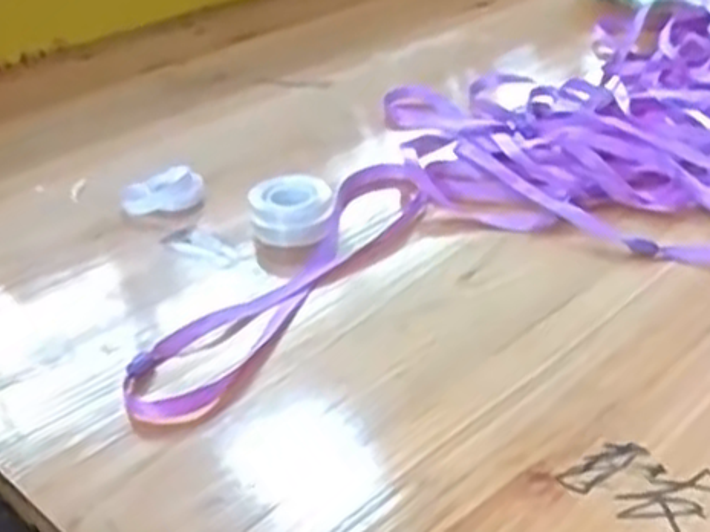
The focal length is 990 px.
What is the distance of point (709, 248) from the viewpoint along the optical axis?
55.6cm

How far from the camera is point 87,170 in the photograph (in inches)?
26.37

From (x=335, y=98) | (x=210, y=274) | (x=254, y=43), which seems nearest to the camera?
(x=210, y=274)

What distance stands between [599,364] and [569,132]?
22.5 cm

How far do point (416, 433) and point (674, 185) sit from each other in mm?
264

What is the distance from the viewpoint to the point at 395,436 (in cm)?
43.8

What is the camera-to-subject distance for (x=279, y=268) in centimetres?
57.3

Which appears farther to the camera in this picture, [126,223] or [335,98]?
[335,98]

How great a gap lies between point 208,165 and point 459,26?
0.307 metres

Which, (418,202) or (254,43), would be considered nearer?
(418,202)

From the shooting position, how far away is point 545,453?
16.59 inches

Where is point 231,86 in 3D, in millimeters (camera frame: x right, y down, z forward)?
(-98, -144, 794)

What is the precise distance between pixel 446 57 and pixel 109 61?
28.5cm

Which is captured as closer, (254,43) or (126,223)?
(126,223)

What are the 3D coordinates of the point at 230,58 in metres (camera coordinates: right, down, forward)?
(-0.106, -0.176, 0.847)

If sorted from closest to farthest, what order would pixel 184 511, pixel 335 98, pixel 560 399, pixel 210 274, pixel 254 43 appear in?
pixel 184 511
pixel 560 399
pixel 210 274
pixel 335 98
pixel 254 43

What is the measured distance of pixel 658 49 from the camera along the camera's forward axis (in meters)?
0.785

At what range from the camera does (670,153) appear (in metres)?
0.626

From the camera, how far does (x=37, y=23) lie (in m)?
0.912

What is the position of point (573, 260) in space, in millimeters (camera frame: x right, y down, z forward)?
(122, -3, 548)

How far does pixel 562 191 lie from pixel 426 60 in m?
0.266

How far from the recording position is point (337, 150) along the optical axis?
71.2 cm

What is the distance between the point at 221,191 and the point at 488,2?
41.1 centimetres
